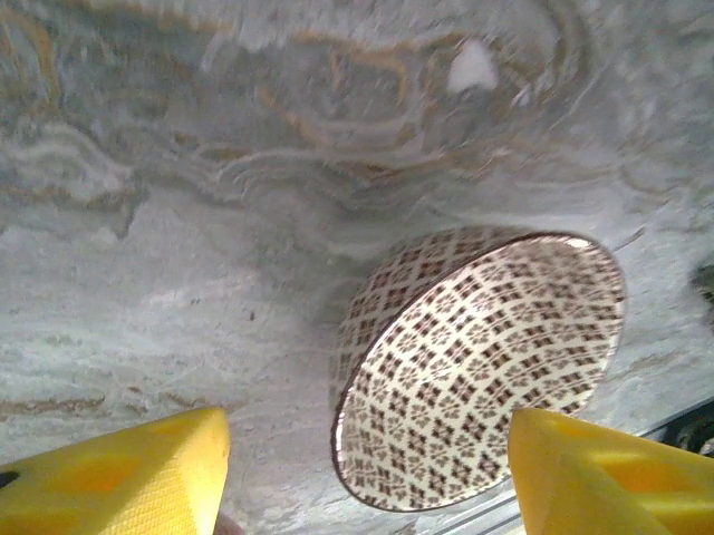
* **point (378, 169) distance from lens:** 16.4 centimeters
* **point (548, 504) observed depth:** 7.4 centimeters
* **camera range to point (252, 69):** 13.2 centimeters
* **point (86, 195) camera depth:** 13.0 centimeters
* **closer one (point (135, 213), point (98, 475)):** point (98, 475)
